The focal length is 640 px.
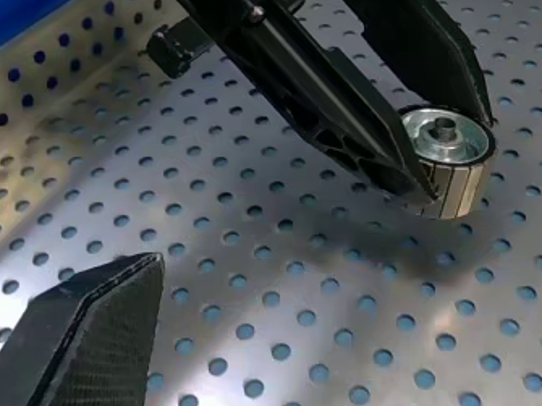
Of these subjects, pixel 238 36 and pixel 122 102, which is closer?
pixel 238 36

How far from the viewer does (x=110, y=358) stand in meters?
0.08

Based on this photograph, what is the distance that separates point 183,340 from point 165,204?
0.07m

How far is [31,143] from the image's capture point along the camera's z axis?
304 mm

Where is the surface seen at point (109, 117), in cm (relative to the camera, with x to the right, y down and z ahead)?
(-7.7, -4.1, 30.8)

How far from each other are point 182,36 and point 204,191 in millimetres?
103

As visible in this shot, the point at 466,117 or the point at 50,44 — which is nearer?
the point at 466,117

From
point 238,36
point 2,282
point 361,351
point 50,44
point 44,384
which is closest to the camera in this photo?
point 44,384

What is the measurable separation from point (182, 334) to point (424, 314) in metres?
0.08

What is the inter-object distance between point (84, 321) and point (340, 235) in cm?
17.1

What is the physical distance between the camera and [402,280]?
0.22 m

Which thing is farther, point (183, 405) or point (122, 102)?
point (122, 102)

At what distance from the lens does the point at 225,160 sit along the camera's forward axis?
27.7 cm

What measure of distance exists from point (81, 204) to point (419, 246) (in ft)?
0.46

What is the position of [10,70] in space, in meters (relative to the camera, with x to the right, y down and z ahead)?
(-0.119, -0.061, 0.298)

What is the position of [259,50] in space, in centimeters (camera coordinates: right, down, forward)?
(-0.3, -4.0, 16.8)

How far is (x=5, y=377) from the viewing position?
0.216 ft

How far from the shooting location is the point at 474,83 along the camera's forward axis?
20.4 centimetres

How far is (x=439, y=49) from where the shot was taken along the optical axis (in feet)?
0.67

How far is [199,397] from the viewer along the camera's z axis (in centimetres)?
20.4

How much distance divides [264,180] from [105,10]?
13.4 centimetres

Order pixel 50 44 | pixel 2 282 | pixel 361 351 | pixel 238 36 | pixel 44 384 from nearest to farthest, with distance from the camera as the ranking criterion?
pixel 44 384
pixel 238 36
pixel 361 351
pixel 2 282
pixel 50 44

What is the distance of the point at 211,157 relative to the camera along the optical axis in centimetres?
27.7
